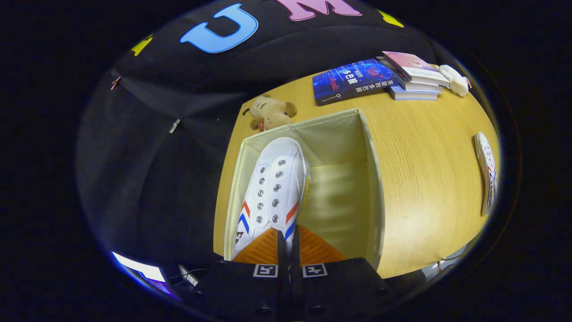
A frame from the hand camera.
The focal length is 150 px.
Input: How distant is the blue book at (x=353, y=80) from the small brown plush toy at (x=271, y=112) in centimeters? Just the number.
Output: 29
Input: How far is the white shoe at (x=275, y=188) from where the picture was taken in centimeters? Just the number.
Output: 15
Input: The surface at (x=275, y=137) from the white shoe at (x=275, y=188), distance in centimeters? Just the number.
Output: 12
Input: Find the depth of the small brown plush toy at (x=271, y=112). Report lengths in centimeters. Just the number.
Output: 46
